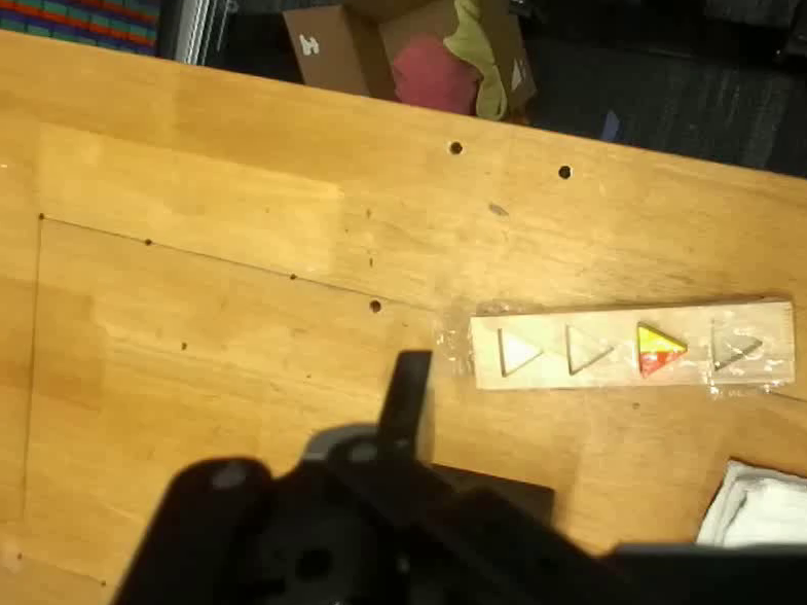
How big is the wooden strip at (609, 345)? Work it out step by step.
Physical size ≈ 21.7 cm
Edge pixels: (472, 348), (794, 342)
Size in the image = √((794 − 472)² + (348 − 342)²) = 322 px
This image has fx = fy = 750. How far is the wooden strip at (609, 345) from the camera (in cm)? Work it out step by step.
Depth = focal length × physical size / size in the image = 750 × 21.7 / 322 = 50.5 cm
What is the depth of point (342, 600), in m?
0.12
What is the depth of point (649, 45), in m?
1.28
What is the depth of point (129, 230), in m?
0.60
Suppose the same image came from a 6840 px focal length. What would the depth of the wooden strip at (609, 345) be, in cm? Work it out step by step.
Depth = focal length × physical size / size in the image = 6840 × 21.7 / 322 = 461.0 cm
